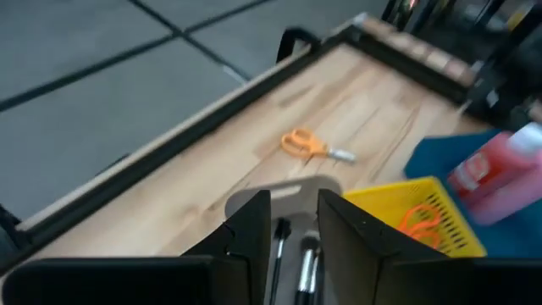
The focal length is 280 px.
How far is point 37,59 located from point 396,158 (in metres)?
2.22

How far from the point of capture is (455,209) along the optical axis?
35.5 centimetres

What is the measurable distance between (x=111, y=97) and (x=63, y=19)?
96.8 cm

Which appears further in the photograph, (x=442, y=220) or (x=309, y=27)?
(x=309, y=27)

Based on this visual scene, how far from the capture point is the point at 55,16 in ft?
6.66

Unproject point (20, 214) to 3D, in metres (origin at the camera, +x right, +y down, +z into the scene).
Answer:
(-1.077, 0.255, 1.159)

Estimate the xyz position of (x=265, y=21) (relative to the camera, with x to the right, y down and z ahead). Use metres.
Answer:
(-0.064, -1.191, 2.435)

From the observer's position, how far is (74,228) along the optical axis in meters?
0.32

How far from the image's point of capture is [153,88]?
1.74 m

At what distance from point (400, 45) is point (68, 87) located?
1.82 metres

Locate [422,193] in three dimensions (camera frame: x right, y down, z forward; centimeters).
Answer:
(21.3, 5.5, 38.8)

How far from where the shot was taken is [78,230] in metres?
0.32

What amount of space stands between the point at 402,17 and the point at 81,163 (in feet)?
7.86

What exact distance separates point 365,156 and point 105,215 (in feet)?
1.29

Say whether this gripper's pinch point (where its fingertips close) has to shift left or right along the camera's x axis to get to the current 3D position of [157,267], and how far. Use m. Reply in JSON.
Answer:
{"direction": "left", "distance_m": 0.025}

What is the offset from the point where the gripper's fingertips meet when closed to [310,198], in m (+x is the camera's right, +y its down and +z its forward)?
(0.038, 0.036, 0.241)

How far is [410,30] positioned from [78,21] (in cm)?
236.1

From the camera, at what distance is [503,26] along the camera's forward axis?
2.48m

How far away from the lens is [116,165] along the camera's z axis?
1.232 ft

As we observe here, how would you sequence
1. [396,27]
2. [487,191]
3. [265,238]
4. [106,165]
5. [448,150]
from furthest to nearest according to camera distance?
[396,27]
[106,165]
[448,150]
[487,191]
[265,238]

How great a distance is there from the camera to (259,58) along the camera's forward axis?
2.09m

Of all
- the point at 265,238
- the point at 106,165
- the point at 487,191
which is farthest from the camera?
the point at 106,165

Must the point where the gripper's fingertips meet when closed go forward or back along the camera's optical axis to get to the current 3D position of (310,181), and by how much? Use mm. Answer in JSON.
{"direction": "forward", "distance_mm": 216}

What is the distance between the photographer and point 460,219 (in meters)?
0.35

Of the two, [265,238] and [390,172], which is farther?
[390,172]

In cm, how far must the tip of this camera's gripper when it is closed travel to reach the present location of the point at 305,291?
24.1
